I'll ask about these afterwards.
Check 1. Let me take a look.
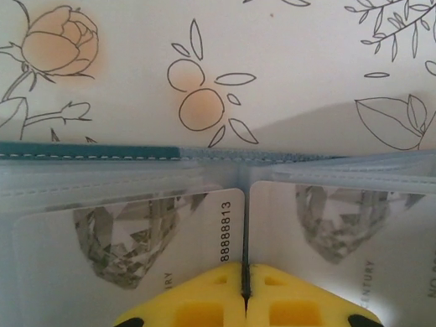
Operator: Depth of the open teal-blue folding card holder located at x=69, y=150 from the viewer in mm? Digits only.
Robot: 91
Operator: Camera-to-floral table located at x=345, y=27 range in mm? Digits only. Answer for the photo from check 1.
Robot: 89
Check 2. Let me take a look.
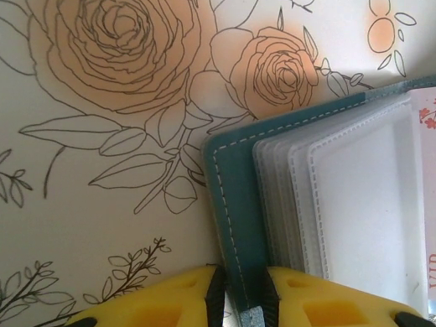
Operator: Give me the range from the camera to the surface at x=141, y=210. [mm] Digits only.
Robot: 82
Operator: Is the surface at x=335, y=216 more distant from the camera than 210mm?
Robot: No.
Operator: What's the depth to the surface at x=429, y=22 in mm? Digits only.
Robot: 111
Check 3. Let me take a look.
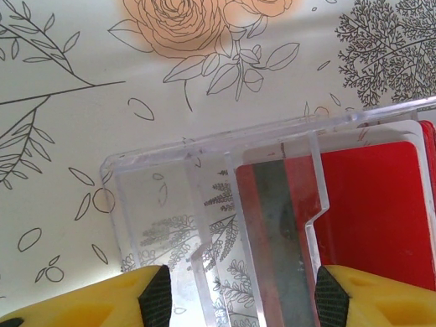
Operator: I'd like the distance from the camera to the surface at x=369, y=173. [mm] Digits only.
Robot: 89
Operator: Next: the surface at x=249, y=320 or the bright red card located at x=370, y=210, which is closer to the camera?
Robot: bright red card located at x=370, y=210
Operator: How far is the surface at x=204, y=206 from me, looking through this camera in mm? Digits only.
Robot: 128
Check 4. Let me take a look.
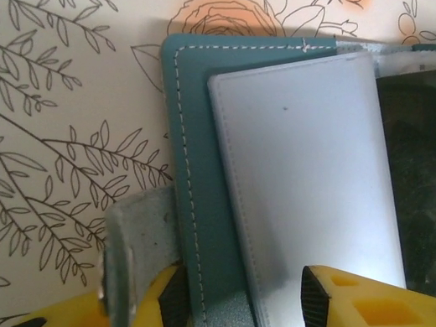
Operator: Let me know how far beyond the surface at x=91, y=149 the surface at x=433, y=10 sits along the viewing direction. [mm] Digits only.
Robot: 44
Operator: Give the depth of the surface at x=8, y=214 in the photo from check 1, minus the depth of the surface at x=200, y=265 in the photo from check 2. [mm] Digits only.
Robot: -20
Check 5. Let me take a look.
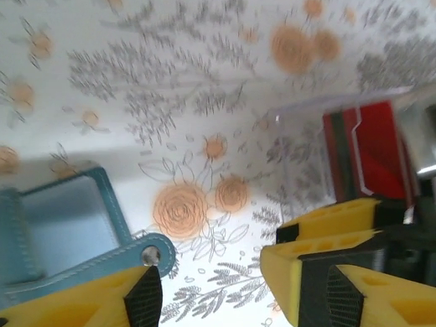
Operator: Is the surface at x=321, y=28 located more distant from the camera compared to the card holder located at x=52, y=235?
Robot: Yes.
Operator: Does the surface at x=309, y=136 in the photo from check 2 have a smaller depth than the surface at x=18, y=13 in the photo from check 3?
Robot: Yes.
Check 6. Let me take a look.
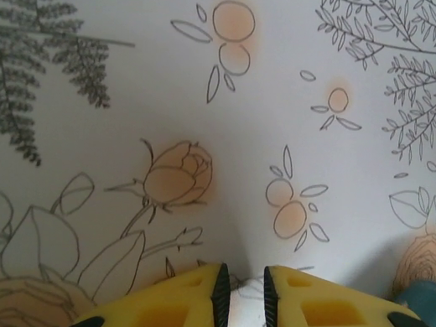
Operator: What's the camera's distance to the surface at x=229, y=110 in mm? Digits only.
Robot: 91
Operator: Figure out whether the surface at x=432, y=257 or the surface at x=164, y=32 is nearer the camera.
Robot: surface at x=164, y=32
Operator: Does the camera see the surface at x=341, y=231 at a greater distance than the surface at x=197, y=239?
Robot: Yes.
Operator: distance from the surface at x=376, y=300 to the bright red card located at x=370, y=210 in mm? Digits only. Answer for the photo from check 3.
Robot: 31
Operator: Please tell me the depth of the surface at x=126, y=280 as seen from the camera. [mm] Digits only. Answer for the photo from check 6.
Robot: 85
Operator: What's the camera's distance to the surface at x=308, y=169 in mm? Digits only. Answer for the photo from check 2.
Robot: 77
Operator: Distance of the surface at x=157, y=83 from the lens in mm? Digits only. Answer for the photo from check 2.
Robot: 78
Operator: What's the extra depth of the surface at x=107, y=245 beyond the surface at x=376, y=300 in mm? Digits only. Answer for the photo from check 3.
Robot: 49
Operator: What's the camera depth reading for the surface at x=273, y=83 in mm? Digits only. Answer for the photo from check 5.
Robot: 281
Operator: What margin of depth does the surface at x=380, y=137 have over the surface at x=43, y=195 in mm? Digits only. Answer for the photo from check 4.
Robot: 23
